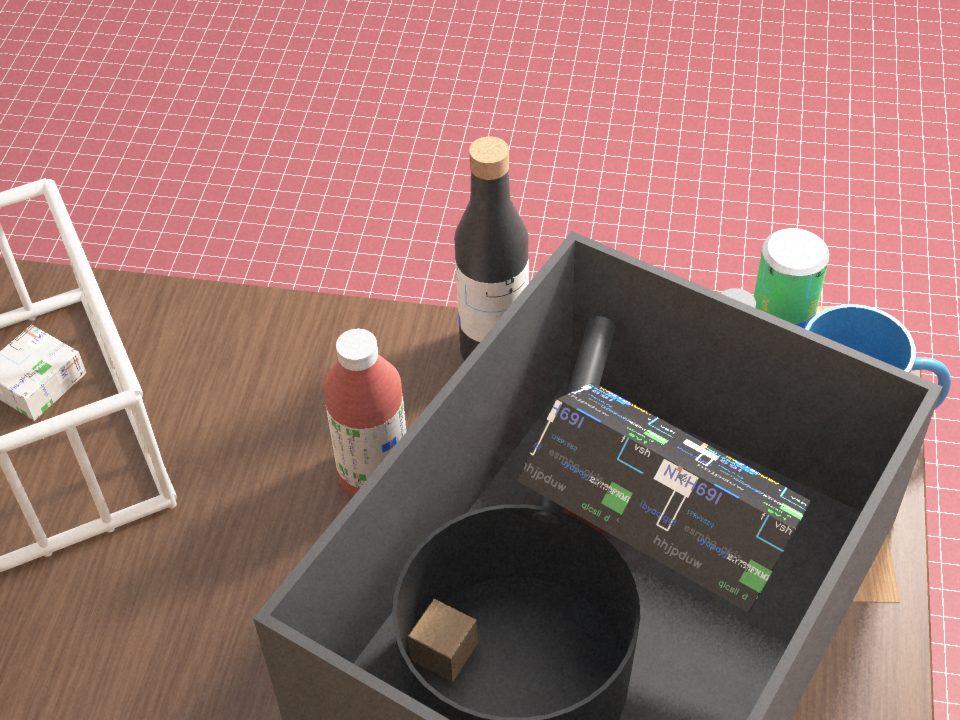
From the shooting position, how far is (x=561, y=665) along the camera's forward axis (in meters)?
1.053

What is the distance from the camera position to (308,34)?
2.575 meters

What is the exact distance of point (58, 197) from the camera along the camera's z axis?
118.7 cm

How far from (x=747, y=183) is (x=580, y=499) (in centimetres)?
144.4

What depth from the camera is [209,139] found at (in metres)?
2.399

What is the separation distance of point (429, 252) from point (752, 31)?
777 millimetres

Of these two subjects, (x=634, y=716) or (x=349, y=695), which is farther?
(x=634, y=716)

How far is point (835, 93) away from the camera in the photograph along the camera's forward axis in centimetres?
243.6

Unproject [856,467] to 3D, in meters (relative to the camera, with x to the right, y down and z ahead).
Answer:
(0.290, 0.083, 1.104)

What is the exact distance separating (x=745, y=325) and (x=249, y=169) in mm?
1437

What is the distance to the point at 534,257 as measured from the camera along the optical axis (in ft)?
7.233

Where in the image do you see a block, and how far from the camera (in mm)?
(443, 639), 1029 mm

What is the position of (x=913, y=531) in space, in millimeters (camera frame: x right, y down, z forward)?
(342, 135, 1129)

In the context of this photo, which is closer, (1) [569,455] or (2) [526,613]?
(1) [569,455]

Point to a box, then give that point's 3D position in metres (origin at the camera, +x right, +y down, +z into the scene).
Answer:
(663,492), at (0.120, 0.086, 0.934)

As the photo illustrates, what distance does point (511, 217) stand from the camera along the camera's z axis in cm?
112.5

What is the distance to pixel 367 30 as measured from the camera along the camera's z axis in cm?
257.9

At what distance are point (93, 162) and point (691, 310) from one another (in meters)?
1.539

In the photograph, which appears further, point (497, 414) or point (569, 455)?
point (497, 414)
